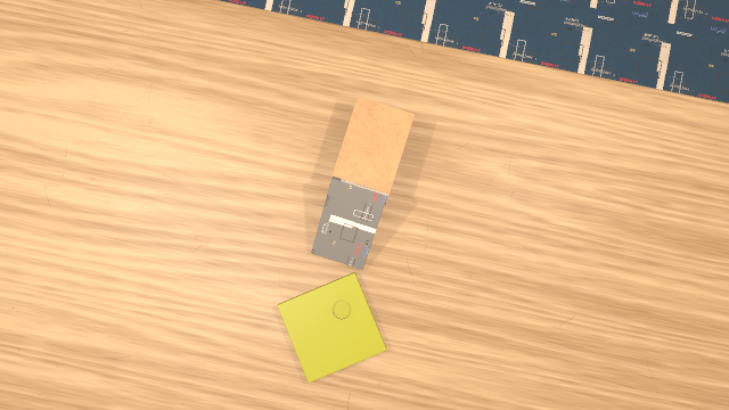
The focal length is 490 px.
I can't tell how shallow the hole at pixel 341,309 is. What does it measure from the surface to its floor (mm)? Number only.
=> 3
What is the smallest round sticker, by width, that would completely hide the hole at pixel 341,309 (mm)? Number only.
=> 19
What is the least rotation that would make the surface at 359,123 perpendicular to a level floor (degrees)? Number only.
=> 90
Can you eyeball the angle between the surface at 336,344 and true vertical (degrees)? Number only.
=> 90
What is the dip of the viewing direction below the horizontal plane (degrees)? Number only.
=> 87
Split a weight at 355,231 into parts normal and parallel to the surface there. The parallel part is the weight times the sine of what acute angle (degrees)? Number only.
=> 27
